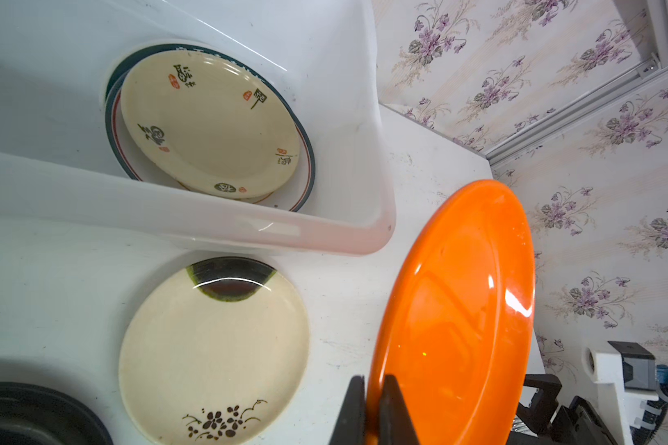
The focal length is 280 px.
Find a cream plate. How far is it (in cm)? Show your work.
Pixel: (214, 351)
Endpoints: (146, 299), (281, 412)
Apparent size = sqrt((281 - 146)^2 + (412 - 299)^2) = 176 px
Real size ≈ 14.7 cm
Distance = focal length * real size / apparent size = 280 * 14.7 / 176 = 23.4 cm
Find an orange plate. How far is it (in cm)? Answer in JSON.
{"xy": [454, 336], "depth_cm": 15.0}
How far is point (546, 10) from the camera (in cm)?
47.4
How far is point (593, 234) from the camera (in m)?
0.666
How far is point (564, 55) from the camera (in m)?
0.561
